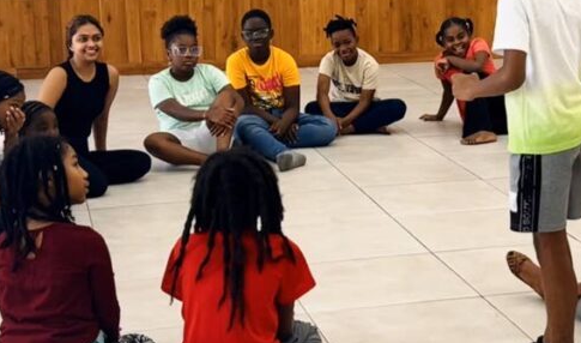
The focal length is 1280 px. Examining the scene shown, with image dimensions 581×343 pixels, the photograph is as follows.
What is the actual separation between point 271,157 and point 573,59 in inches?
140

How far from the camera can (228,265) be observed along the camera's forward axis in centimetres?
341

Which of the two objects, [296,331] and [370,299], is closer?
[296,331]

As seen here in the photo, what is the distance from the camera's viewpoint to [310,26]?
10.4 m

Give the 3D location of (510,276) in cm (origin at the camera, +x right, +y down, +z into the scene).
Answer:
(81, 38, 465)

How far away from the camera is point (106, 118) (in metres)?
6.50

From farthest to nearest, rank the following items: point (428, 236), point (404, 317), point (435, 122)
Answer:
point (435, 122) > point (428, 236) > point (404, 317)

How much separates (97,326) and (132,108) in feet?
17.5

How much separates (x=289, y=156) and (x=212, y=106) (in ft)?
1.54

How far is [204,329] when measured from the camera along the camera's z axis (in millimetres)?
3459

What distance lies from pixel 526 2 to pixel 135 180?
139 inches

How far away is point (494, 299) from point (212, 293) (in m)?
1.33

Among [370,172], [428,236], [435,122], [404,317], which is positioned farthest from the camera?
[435,122]

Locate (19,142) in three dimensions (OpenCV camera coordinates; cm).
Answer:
(-71, -8, 341)

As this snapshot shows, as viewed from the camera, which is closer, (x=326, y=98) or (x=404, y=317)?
(x=404, y=317)

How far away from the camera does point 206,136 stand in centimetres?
677

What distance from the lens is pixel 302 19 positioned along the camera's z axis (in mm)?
10395

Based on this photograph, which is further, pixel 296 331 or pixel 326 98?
pixel 326 98

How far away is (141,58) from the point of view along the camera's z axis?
1019cm

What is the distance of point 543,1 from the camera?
3.28 metres

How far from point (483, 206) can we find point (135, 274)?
1.70m

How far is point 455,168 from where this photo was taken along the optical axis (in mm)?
6565

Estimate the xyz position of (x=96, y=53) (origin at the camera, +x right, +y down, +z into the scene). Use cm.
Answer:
(-93, -57, 623)
